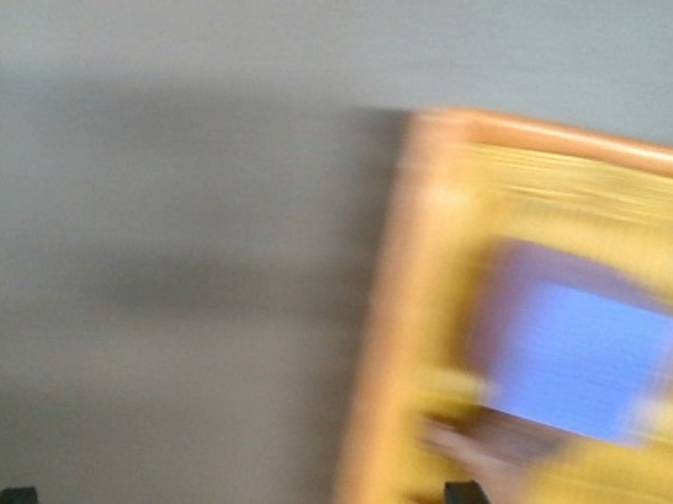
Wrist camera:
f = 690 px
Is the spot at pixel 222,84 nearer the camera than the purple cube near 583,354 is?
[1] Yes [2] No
[2]
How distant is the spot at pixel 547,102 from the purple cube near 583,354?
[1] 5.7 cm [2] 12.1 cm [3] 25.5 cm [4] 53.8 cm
[2]
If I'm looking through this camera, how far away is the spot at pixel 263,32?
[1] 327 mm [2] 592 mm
[1]
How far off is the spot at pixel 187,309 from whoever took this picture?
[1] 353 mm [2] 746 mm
[1]
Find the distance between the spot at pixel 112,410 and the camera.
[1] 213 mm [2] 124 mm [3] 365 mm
[3]
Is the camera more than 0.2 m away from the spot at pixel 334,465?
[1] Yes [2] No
[1]
